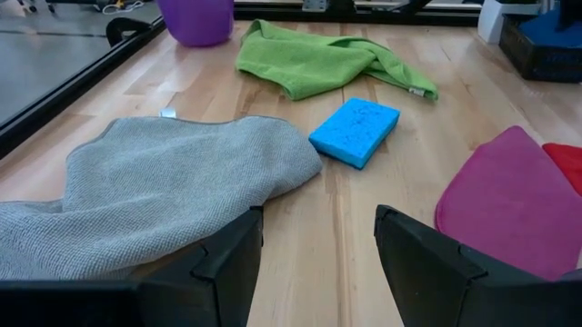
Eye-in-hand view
Q1. In the approach direction, what's the distance between the fingertips and the grey cloth located at (168, 176)?
[1] 9.6 cm
[2] 35.6 cm
[3] 23.0 cm
[4] 14.9 cm
A1. 4

Q2. How long is a straight line from the fingertips to the blue sponge located at (348, 136)?
[1] 13.4 cm
[2] 20.6 cm
A2. 2

Q3. Is it a move to the right to line the TCP up with the grey cloth located at (168, 176)?
[1] No
[2] Yes
A3. 1

